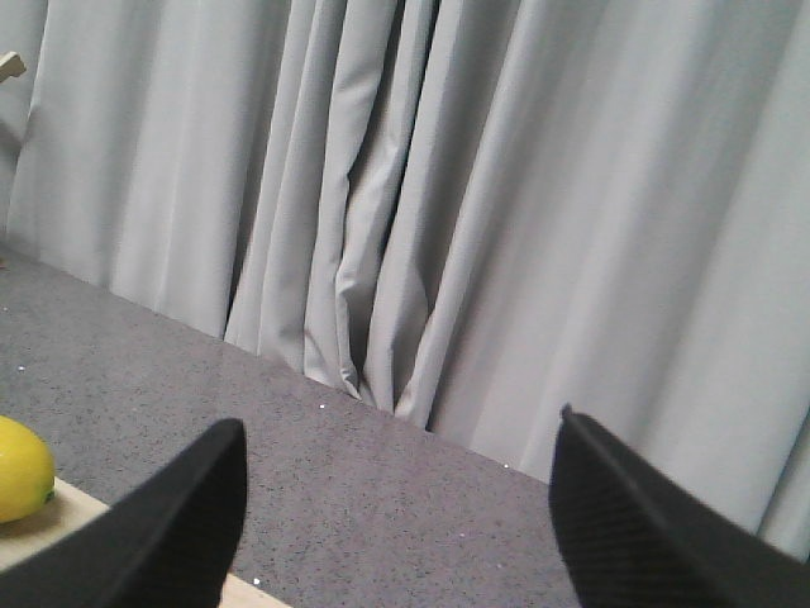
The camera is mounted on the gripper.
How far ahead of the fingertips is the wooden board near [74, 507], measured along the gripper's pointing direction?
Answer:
I'd say 10.2 in.
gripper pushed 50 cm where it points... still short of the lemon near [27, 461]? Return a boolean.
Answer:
False
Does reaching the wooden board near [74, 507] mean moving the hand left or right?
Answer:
Left, I think.
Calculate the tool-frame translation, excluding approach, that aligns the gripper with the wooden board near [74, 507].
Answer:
Shift 9.1 in left and 8.8 in down.
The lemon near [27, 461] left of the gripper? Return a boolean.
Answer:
True
